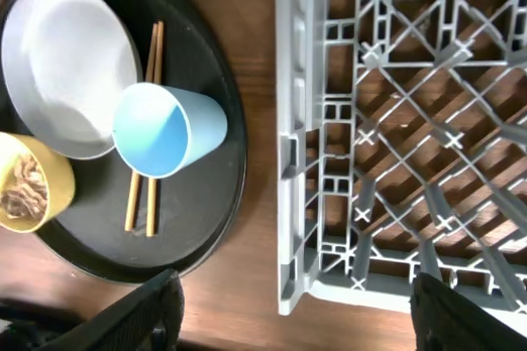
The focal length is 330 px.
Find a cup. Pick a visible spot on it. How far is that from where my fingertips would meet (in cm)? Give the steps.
Where the fingertips would meet: pixel (294, 289), depth ≈ 9.5 cm
Cup: pixel (171, 124), depth ≈ 32.1 cm
Ahead = object depth - fingertip depth = 32.1 - 9.5 = 22.6 cm
Right of the fingertips ≈ -12.1 cm
Down from the fingertips ≈ -7.8 cm
Distance = sqrt(ahead^2 + right^2 + down^2) = sqrt(22.6^2 + (-12.1)^2 + (-7.8)^2) = 26.8 cm
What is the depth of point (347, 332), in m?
0.358
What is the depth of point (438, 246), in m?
0.309
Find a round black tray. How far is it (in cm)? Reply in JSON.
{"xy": [123, 256], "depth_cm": 42.0}
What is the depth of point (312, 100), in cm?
26.0
